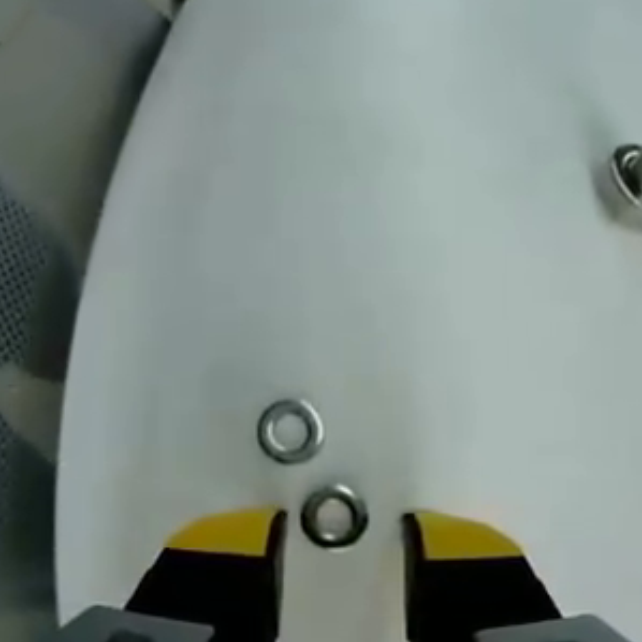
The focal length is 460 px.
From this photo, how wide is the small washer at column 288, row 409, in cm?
I'd put it at 1.8 cm.
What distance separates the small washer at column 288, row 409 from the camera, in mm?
The camera is 129 mm from the small washer at column 288, row 409.
